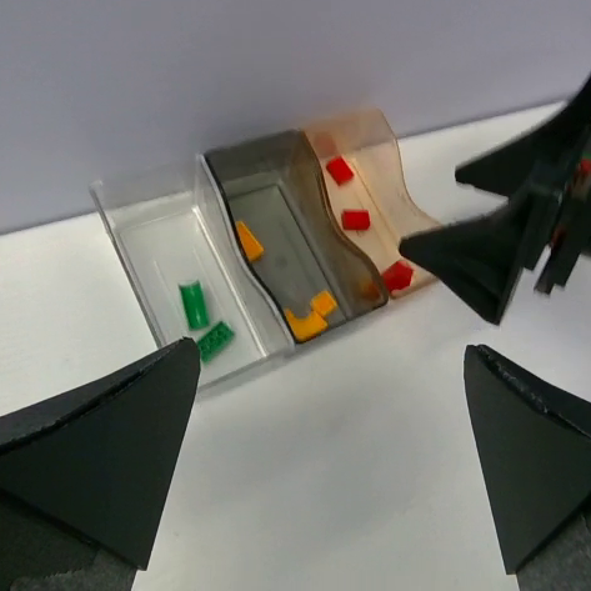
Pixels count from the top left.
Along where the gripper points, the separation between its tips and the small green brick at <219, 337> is 12.8 cm.
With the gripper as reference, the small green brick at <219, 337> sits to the left.
